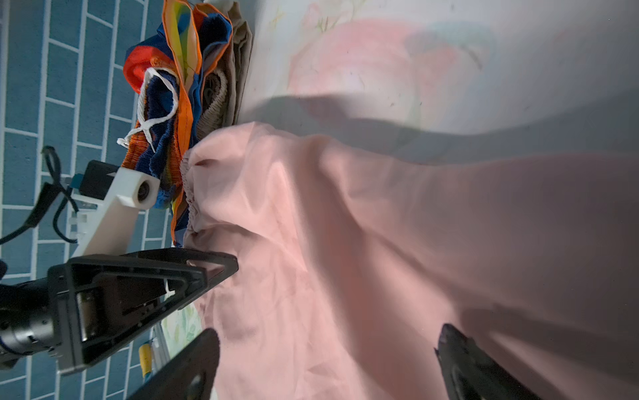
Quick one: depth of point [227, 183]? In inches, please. 7.4
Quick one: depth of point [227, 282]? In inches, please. 10.2
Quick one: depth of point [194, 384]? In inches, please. 2.9
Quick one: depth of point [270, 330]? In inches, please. 7.8
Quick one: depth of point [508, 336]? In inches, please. 3.9
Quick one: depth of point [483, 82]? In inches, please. 4.4
